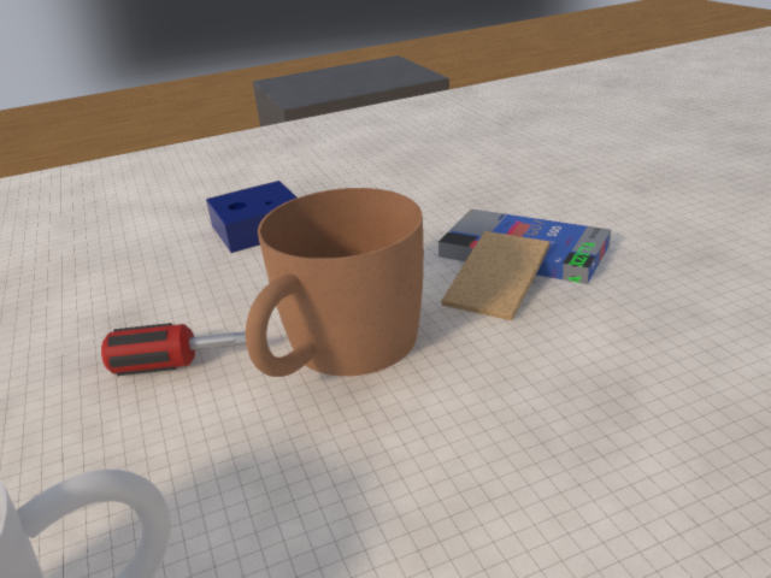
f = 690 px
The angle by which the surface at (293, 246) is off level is 87°.
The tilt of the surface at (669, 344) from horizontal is 0°.
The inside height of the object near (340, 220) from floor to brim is 0.071 meters.
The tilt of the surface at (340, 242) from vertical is 5°.
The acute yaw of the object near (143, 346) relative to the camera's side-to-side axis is 5°.
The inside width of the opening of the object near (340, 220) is 0.083 meters.
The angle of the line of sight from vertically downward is 59°.
